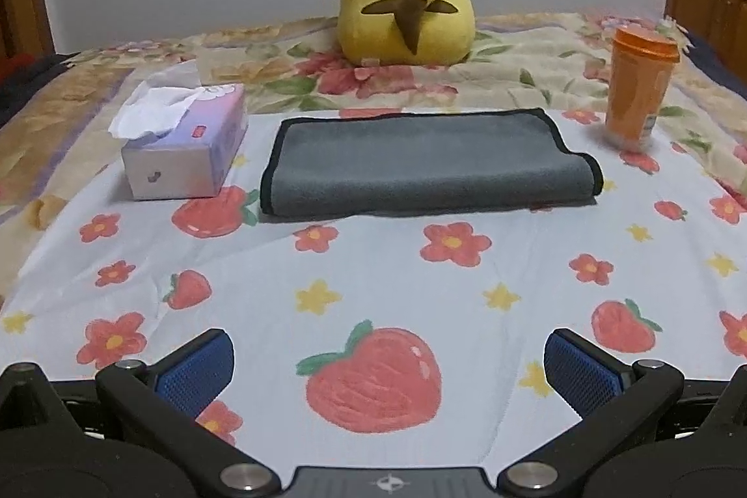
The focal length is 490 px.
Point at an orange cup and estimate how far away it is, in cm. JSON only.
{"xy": [646, 57], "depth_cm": 44.0}
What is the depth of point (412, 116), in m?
0.548
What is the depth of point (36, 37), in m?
1.384
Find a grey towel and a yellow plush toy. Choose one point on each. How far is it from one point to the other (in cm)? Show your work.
Grey towel: pixel (479, 160), depth ≈ 44.8 cm
Yellow plush toy: pixel (407, 10), depth ≈ 68.9 cm
Gap in the image plane ≈ 27.1 cm
Depth gap = 68.9 - 44.8 = 24.1 cm
Straight-line distance = sqrt(gap in the image plane^2 + depth gap^2) = sqrt(27.1^2 + 24.1^2) = 36.3 cm
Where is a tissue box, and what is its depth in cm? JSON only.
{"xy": [183, 163], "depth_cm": 40.2}
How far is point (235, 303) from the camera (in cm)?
31.6
